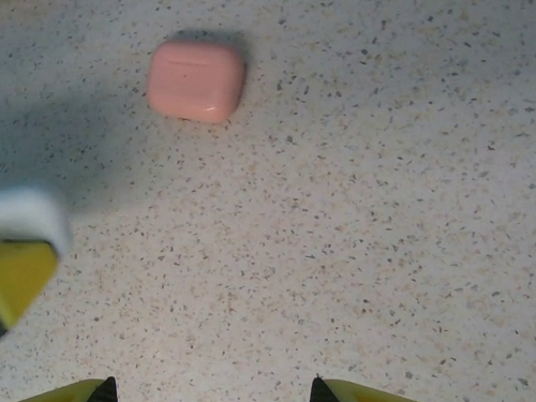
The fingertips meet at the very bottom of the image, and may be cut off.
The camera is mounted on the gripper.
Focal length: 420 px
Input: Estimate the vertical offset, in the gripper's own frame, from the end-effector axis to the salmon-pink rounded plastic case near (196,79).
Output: Up 2.0 in
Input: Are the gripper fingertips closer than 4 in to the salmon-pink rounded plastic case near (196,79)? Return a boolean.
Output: False
